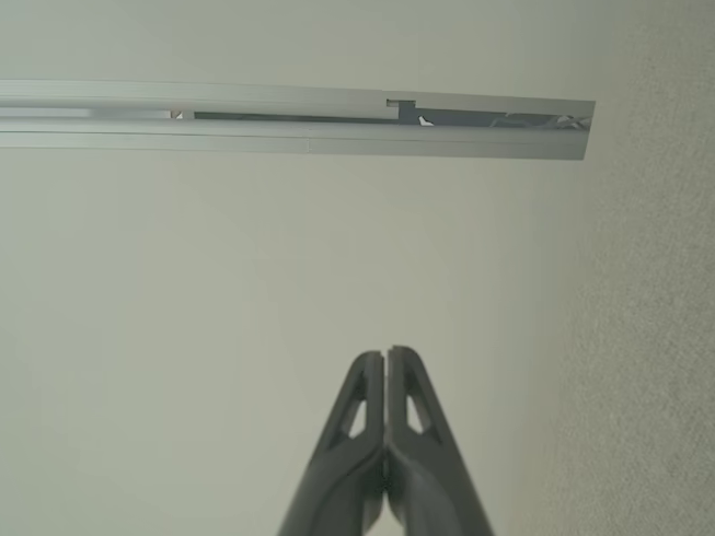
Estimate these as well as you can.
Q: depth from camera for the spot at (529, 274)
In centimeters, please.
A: 72.9 centimeters
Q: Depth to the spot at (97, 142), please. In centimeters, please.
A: 69.0 centimeters
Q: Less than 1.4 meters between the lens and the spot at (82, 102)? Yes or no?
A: Yes
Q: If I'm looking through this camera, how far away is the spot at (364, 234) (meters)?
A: 0.722 meters
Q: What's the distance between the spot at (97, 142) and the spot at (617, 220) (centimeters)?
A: 61.4 centimeters
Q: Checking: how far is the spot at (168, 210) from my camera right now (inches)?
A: 28.3 inches
